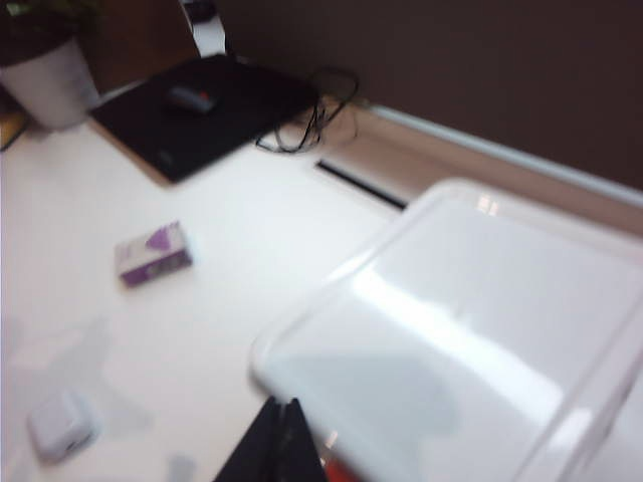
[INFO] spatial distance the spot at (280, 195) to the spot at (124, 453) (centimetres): 32.9
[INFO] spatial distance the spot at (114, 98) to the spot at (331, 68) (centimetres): 44.9
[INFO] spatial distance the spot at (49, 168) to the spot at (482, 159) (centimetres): 68.8
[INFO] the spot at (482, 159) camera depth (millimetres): 547
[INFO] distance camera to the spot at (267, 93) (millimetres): 758
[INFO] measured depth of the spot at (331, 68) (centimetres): 68.3
